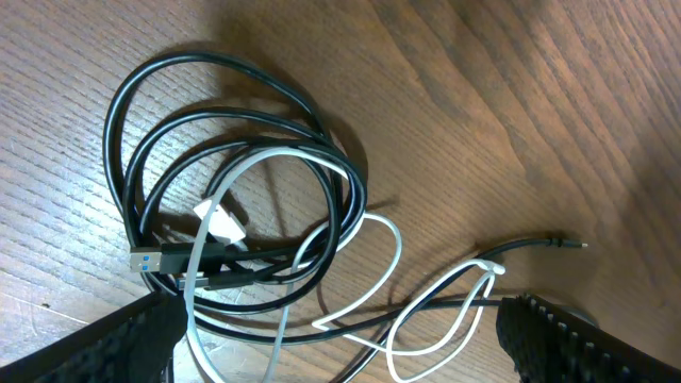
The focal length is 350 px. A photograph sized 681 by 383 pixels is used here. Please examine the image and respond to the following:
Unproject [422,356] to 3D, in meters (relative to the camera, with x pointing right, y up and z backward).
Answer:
(0.057, -0.118, -0.247)

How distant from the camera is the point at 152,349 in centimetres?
8.5

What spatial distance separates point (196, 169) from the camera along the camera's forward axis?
0.161m

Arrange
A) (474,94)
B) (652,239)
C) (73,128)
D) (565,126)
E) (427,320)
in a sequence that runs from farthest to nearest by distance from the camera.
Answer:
(652,239), (427,320), (565,126), (474,94), (73,128)

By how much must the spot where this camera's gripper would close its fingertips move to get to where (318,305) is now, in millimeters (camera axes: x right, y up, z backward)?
(-14, -35, -112)

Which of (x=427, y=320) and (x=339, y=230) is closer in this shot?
(x=339, y=230)

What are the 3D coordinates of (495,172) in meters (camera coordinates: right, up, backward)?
(0.089, 0.011, -0.203)

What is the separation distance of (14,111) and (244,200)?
96 mm

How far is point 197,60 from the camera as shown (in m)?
0.143

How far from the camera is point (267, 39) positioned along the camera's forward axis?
14.9 cm

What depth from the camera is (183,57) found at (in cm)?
14.1

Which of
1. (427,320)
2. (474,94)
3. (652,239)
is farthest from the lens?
(652,239)

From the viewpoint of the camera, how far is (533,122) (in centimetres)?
19.7

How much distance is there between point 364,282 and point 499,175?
0.103 meters

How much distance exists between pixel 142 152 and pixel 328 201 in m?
0.086

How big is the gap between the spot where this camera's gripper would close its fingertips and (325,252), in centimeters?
8.5

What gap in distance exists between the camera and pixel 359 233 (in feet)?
0.640

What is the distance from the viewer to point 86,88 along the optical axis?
139mm

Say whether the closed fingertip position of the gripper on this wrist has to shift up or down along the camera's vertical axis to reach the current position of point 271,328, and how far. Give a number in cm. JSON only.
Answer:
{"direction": "down", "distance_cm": 4.7}

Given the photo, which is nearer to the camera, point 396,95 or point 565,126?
point 396,95

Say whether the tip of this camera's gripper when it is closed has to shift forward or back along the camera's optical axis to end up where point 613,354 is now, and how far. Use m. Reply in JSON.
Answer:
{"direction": "back", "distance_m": 0.033}

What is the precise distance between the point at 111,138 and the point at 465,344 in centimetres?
25.0

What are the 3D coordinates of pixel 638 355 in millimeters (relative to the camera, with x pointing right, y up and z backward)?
(53, -29, -61)

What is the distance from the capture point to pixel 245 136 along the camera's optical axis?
0.524 feet

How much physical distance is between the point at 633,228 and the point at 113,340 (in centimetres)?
31.7

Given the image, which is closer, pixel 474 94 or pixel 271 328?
pixel 474 94

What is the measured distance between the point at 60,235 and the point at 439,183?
19.1 cm
